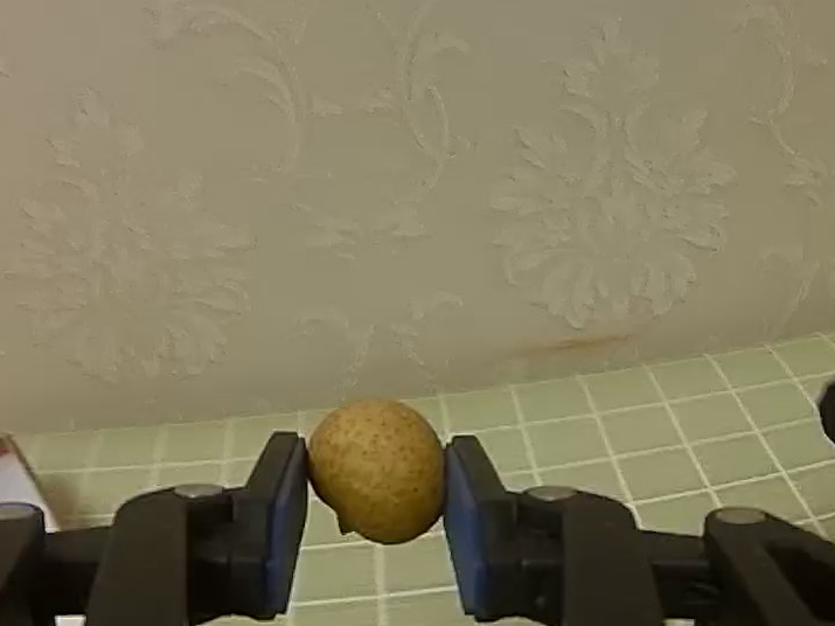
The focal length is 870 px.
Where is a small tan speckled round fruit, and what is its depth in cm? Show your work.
Position in the image: (376, 460)
Edge pixels: (371, 399), (382, 543)
Apparent size = sqrt((382 - 371)**2 + (543 - 399)**2) = 144 px
True size ~ 2.5 cm
Depth = focal length * true size / apparent size = 870 * 2.5 / 144 = 15.1 cm
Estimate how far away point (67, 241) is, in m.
0.452
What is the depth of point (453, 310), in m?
0.477
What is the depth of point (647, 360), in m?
0.489
